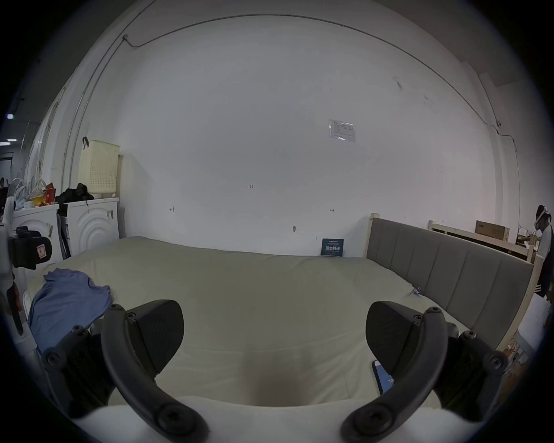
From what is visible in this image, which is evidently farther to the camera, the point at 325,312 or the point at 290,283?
the point at 290,283

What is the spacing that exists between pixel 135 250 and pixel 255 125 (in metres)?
1.240

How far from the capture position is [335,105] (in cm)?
105.8

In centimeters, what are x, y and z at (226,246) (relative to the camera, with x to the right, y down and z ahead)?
(-37.7, 18.2, 118.8)

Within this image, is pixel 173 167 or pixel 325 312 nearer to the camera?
pixel 325 312

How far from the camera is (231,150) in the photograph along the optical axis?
109.5 centimetres

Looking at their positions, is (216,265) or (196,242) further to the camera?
(196,242)

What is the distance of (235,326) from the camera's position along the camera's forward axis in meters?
0.421

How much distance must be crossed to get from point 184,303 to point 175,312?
53.9 centimetres

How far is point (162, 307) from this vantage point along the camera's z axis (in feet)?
0.209

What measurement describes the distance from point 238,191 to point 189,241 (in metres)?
0.567

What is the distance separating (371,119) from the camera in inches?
42.37

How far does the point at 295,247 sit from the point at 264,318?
0.766 meters

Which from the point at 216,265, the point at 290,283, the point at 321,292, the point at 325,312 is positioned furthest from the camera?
the point at 216,265

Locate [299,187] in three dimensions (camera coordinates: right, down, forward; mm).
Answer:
(163, -248, 1148)

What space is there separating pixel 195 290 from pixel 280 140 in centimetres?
107.3

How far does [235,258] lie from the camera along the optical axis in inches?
39.43

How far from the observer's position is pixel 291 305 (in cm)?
55.3

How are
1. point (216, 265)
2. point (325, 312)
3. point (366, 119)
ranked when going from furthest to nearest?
point (366, 119), point (216, 265), point (325, 312)

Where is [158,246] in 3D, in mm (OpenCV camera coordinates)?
(-867, 181, 986)

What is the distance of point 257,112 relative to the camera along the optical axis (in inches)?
41.62

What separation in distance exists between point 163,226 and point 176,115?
0.951 m

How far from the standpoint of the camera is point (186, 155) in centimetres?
108.6
